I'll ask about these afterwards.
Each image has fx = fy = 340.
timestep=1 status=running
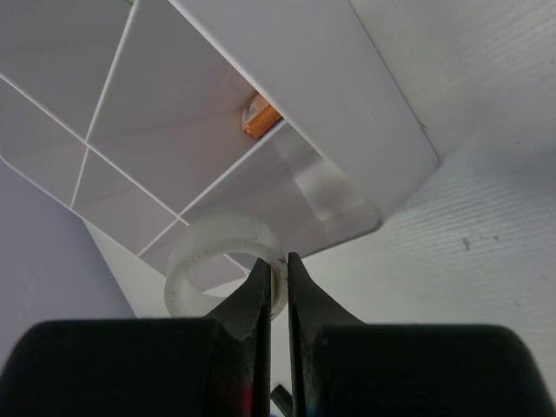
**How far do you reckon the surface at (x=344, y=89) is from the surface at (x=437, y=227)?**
9.8cm.

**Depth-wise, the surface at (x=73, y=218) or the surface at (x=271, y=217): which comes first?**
The surface at (x=271, y=217).

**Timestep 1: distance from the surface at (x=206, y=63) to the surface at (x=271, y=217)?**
9.4cm.

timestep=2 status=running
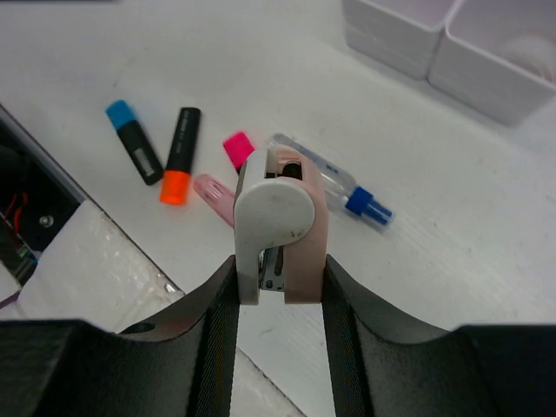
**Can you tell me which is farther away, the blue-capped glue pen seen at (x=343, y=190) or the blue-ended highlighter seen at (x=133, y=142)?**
The blue-ended highlighter.

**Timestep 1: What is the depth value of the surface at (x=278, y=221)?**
21.0cm.

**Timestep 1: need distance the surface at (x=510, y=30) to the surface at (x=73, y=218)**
74.8cm.

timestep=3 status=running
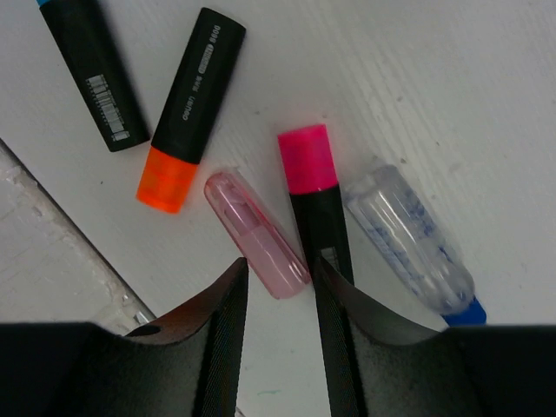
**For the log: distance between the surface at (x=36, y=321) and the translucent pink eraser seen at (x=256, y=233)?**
17.0cm.

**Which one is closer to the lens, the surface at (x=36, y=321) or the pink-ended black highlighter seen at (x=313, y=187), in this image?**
The pink-ended black highlighter seen at (x=313, y=187).

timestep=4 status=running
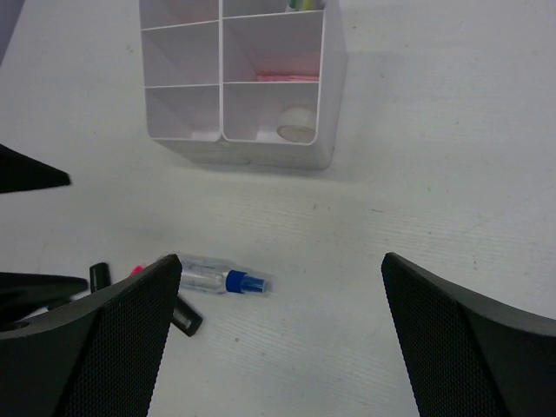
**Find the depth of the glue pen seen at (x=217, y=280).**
35.0cm.

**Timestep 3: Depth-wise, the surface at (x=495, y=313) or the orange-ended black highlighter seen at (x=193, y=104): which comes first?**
The orange-ended black highlighter seen at (x=193, y=104).

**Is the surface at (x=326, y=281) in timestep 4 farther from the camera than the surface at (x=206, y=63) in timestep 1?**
Yes.

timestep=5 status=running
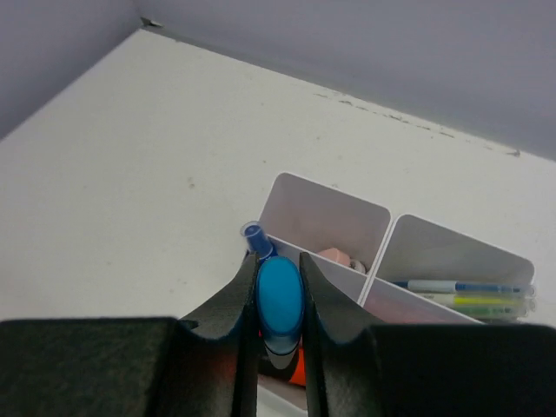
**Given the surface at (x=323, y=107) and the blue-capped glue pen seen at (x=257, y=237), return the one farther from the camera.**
The surface at (x=323, y=107).

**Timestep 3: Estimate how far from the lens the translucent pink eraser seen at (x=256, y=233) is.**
19.3cm.

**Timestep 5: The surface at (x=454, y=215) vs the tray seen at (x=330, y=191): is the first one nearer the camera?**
No.

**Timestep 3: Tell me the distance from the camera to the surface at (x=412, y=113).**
17.9cm.

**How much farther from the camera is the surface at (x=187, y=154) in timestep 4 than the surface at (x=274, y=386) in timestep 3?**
14.2cm.

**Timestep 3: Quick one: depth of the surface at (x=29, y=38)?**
17.6cm.

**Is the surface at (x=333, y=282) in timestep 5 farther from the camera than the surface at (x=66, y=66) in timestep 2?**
No.

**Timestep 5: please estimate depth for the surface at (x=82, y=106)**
49.9cm.

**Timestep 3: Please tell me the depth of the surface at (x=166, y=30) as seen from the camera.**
17.2cm.

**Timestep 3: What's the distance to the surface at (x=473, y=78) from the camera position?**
17.3cm.

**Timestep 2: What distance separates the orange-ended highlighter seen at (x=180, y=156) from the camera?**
34.7cm.

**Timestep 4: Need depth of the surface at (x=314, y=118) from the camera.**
32.3cm.

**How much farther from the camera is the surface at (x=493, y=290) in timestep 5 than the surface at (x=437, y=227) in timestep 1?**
4.3cm.

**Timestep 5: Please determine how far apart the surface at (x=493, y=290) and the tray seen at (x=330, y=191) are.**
13.0cm.

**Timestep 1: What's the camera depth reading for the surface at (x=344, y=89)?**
13.1cm.

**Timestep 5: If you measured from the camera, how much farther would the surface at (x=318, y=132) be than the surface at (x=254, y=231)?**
21.3cm.

